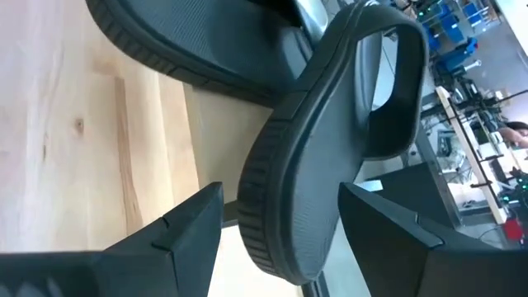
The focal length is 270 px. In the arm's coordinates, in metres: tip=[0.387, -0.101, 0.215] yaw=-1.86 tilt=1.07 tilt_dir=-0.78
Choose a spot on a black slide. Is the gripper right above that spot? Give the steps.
Black slide: at (314, 144)
Where the gripper would land: (254, 205)
Offset right in the picture ~ 0.024 m
Offset up in the picture ~ 0.033 m
Picture right, in the arm's axes = (cos(yaw), sin(yaw)) = (cos(-1.86), sin(-1.86)) = (-0.285, -0.958)
Picture up, in the arm's axes = (-sin(yaw), cos(yaw)) = (0.958, -0.285)
Move = offset right * picture right + offset up * picture up = 0.024 * (-0.285, -0.958) + 0.033 * (0.958, -0.285) = (0.025, -0.032) m
Target = tip + move = (0.387, -0.101) + (0.025, -0.032) = (0.412, -0.133) m
Distance to move = sqrt(0.025**2 + (-0.032)**2) = 0.041 m
Lined up (within 0.02 m)? 0.041 >= 0.02, so no
